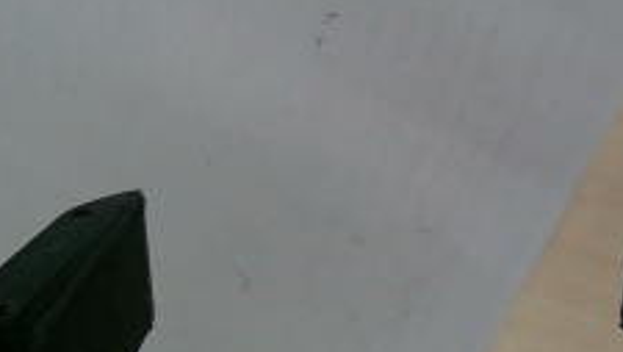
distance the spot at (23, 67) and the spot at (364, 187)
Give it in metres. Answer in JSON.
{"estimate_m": 0.164}
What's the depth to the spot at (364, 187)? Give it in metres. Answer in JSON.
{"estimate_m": 0.250}
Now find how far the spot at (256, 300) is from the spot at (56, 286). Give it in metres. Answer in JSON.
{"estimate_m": 0.196}
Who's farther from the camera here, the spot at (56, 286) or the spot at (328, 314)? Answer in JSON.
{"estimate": "spot at (328, 314)"}
